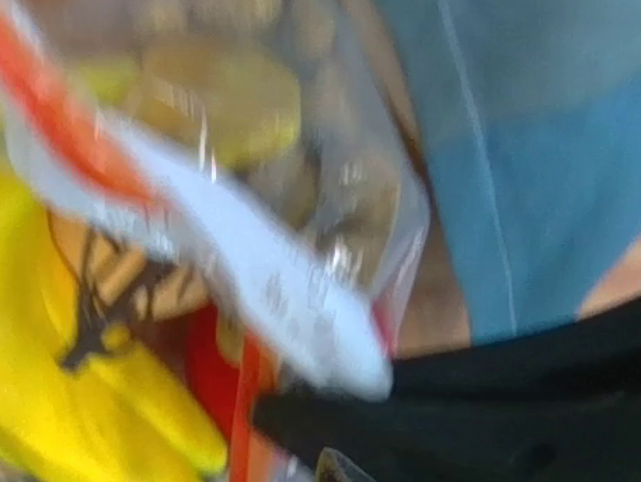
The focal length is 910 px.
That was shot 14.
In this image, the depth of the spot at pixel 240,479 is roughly 10 in.
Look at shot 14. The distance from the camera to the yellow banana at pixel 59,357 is 10 in.
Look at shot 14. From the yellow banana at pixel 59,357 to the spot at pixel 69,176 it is 4 in.
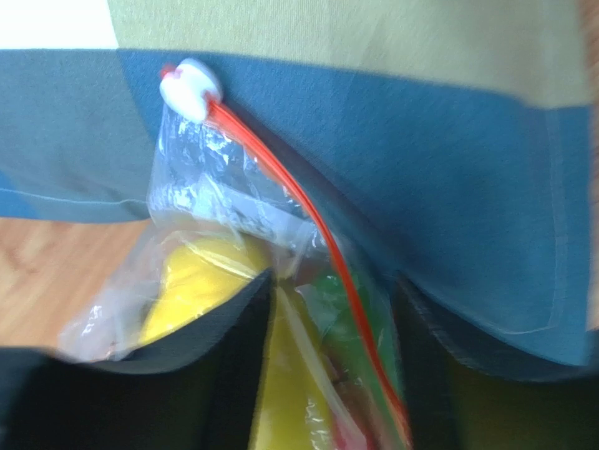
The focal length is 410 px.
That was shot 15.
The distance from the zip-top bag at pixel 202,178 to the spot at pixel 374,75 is 3 in.
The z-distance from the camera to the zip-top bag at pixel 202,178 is 6 in.
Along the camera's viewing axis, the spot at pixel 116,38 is 5 in out.
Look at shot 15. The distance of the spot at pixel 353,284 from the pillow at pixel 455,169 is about 2 in.
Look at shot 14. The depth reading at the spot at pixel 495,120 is 15 in.
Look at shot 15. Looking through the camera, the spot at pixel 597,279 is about 7 in away.
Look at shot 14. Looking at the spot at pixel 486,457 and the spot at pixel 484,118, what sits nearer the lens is the spot at pixel 486,457.
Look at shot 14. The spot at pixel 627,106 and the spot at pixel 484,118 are 2 in apart.
